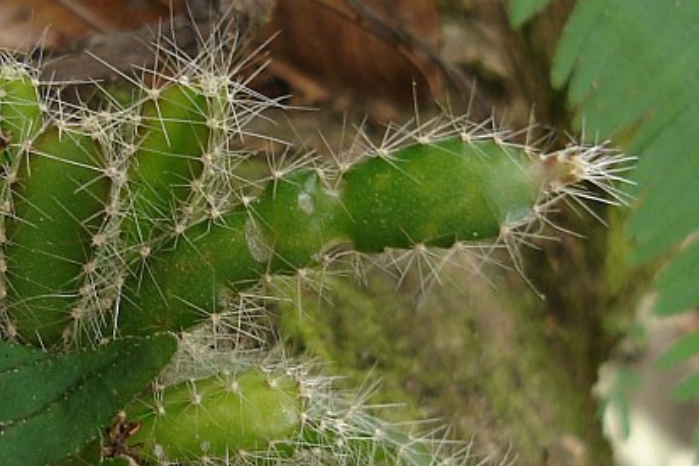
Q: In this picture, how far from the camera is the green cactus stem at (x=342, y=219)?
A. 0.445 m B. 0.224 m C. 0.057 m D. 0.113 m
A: B
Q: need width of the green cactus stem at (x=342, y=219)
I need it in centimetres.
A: 1.3 cm.
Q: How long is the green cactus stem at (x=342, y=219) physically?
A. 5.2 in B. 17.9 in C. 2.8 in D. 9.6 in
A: C
